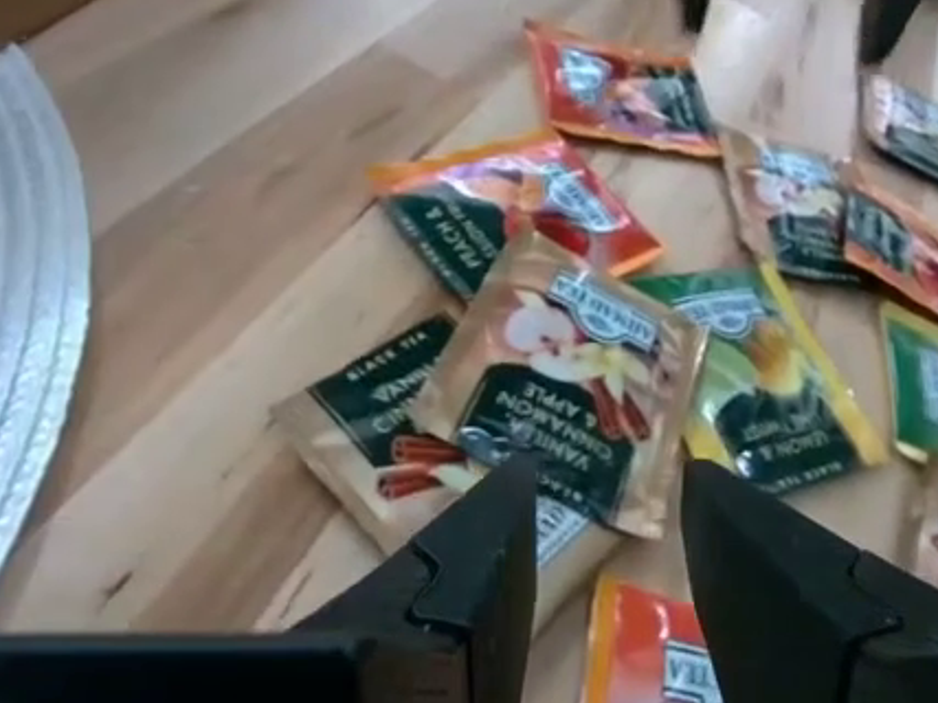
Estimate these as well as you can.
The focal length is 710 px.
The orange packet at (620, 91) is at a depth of 10.9 in.
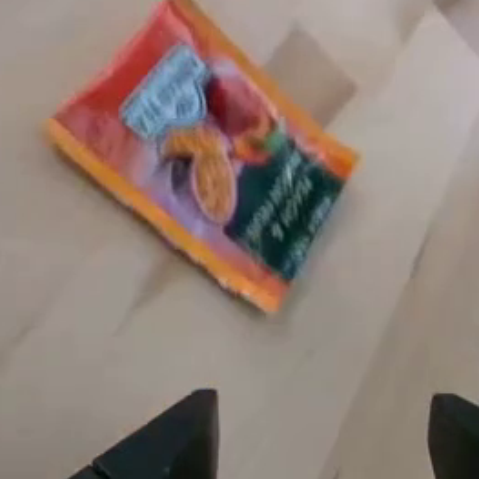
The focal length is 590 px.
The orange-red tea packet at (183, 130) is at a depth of 6.3 in.
